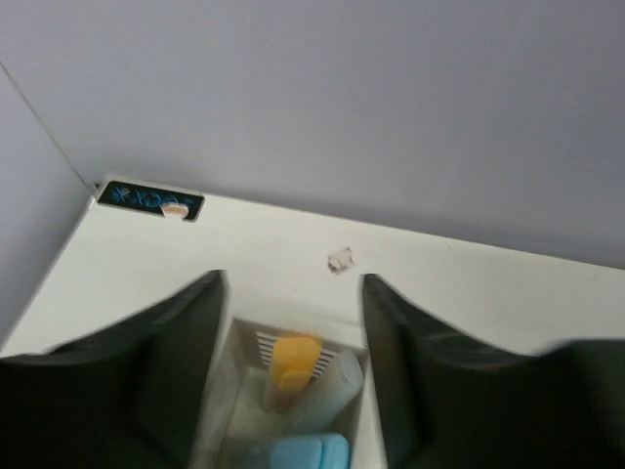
- Is the spot at pixel column 351, row 160 less than 0.5 metres from the camera? (Y/N)
= Y
- Am I right that the spot at pixel column 83, row 447 is closer to the camera than the spot at pixel column 297, row 156, or not? (Y/N)
= Y
- Camera distance of the spot at pixel column 568, row 189? Report lengths in m.
= 0.328
- i need the depth for the spot at pixel column 619, row 286
Report lengths in m.
= 0.372
- What's the distance to the spot at pixel column 215, row 94 from the camera position? Report lengths in m.
= 0.304
- How far do you reckon the spot at pixel column 83, row 447 is from the spot at pixel column 351, row 160? Report lengths in m.
= 0.309
